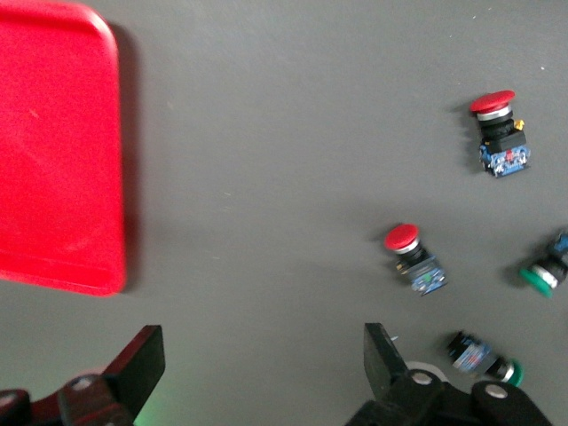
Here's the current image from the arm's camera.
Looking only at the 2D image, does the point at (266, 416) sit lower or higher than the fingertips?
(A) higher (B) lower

(B)

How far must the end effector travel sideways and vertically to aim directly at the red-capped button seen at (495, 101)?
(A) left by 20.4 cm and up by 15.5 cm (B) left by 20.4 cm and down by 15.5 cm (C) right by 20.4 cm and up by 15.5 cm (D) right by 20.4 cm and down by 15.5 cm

(C)

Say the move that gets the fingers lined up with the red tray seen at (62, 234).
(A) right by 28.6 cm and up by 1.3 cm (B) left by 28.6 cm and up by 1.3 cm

(B)

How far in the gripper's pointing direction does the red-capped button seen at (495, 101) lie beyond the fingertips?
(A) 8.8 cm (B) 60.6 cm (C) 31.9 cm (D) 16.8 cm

(D)

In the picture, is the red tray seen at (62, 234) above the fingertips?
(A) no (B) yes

(B)

